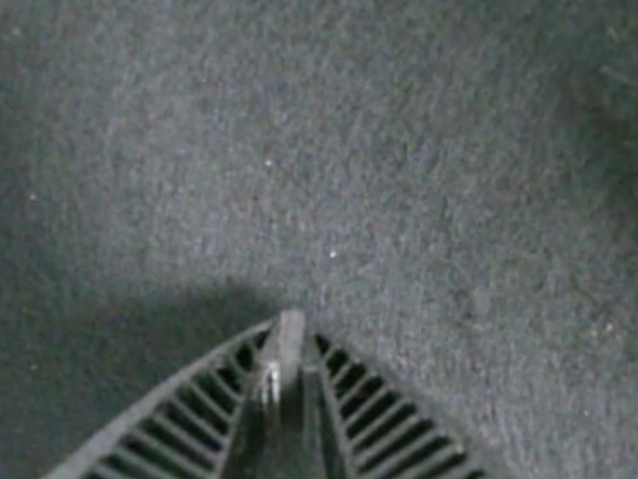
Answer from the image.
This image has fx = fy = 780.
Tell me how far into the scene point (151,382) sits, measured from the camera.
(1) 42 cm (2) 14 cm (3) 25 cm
2
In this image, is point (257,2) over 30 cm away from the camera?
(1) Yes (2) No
2
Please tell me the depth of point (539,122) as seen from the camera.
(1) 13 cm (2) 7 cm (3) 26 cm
1
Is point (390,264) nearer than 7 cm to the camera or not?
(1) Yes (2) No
2
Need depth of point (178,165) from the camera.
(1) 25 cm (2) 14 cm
2
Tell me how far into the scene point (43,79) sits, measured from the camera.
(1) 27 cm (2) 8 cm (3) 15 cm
3
